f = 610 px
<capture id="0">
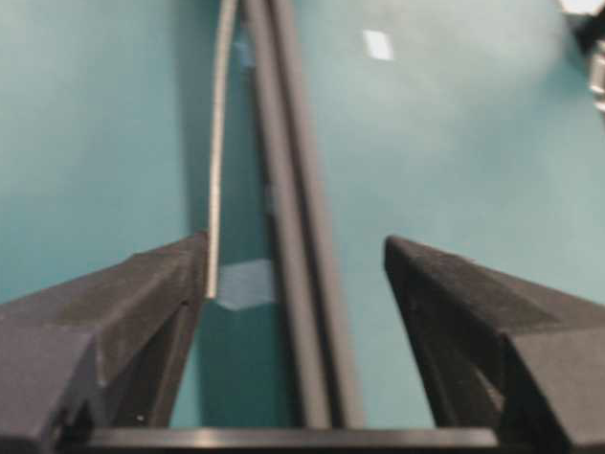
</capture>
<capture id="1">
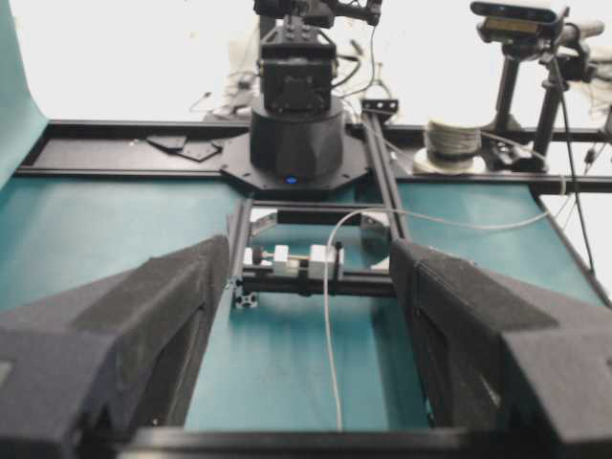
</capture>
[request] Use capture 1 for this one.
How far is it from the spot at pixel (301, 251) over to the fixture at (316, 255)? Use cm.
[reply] 11.0cm
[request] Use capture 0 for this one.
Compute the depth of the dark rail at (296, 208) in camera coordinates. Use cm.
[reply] 22.4cm
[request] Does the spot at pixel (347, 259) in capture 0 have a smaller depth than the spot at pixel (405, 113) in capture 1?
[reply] Yes
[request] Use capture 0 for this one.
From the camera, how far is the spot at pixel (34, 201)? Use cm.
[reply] 23.0cm
